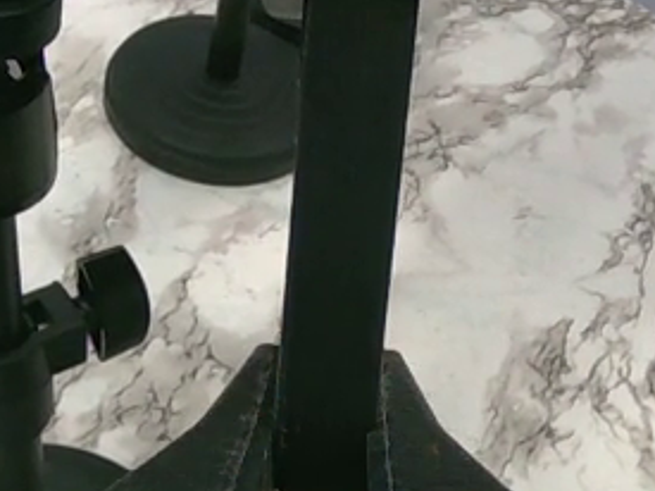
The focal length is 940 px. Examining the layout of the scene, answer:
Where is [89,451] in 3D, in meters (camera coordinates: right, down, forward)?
(-0.089, 0.077, 0.353)

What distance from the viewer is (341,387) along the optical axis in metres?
0.119

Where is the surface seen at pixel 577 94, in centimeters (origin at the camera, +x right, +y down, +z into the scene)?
(15.3, -9.2, 56.3)

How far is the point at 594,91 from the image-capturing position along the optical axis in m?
0.568

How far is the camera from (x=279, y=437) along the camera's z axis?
113 millimetres

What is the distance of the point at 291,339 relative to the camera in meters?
0.120

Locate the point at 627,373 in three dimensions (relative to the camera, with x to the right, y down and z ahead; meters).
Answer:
(0.142, 0.060, 0.433)

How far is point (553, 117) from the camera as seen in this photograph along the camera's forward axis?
54.4 cm

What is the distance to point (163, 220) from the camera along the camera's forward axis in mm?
431

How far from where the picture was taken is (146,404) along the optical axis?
37.0 cm

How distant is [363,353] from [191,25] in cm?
40.4

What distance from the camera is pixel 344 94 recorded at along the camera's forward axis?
0.363 feet

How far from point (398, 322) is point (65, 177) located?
166 millimetres

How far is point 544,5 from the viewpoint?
617 millimetres

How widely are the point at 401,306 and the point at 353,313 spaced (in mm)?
311

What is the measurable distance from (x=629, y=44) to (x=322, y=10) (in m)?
0.552
